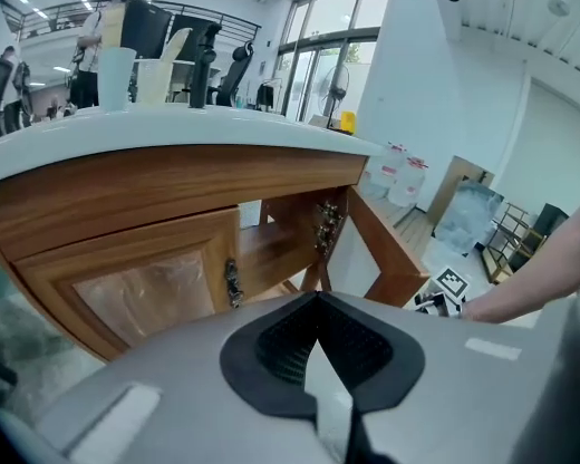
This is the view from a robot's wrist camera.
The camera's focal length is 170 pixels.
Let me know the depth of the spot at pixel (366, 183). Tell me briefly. Around 183 centimetres.
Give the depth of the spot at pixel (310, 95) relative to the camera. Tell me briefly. It's 321 centimetres away.
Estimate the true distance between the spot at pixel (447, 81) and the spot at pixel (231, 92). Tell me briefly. My estimate is 266 centimetres.
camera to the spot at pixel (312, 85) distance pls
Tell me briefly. 306 centimetres.
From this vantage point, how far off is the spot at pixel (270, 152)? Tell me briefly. Its depth is about 18 centimetres.
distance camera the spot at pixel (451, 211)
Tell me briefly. It's roughly 133 centimetres from the lens.
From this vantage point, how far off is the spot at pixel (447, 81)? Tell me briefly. The camera is 110 centimetres from the spot at pixel (447, 81).
